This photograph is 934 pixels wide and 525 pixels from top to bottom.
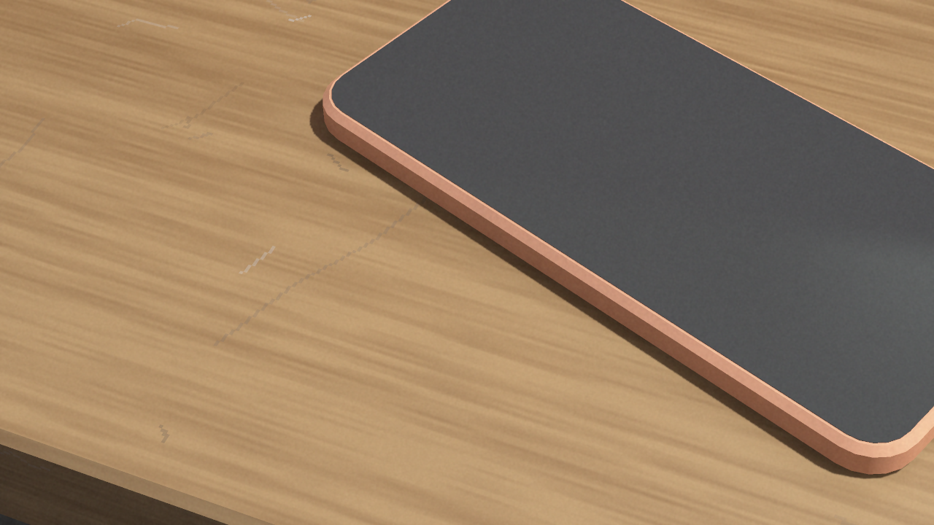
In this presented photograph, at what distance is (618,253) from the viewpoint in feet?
1.153

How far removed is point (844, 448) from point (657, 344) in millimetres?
42

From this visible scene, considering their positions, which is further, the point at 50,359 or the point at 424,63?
the point at 424,63

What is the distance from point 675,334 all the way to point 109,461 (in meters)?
0.108

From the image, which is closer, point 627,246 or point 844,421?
point 844,421

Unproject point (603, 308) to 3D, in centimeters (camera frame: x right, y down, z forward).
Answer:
(2.6, 0.9, 34.9)

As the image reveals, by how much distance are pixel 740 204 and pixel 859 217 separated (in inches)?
0.92

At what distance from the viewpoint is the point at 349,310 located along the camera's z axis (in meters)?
0.354

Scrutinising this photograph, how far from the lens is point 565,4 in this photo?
404 mm

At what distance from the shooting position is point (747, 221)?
357 millimetres

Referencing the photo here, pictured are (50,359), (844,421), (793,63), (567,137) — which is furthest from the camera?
(793,63)

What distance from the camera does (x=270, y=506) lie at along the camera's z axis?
322 mm

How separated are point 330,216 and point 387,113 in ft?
0.086

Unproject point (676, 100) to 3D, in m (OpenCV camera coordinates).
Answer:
(0.044, -0.034, 0.381)

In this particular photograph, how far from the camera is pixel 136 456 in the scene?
0.330 meters

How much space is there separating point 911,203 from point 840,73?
0.050 meters

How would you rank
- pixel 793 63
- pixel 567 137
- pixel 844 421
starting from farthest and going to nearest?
1. pixel 793 63
2. pixel 567 137
3. pixel 844 421

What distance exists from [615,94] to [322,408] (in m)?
0.098

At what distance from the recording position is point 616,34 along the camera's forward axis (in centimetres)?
39.6

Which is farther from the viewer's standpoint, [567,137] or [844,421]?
[567,137]

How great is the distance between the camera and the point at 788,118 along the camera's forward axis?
0.377 m

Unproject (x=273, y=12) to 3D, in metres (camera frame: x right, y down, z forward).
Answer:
(-0.045, -0.058, 0.417)

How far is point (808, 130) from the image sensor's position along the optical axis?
0.374 meters
